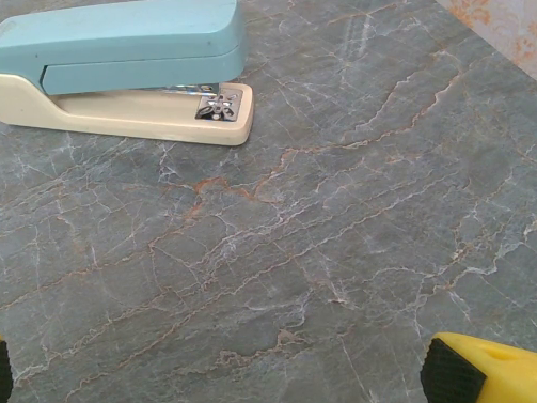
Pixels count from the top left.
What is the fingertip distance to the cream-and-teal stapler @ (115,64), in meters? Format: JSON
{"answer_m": 0.15}
